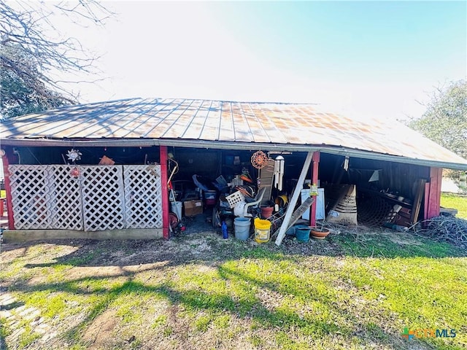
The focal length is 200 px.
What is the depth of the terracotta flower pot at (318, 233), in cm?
444.5
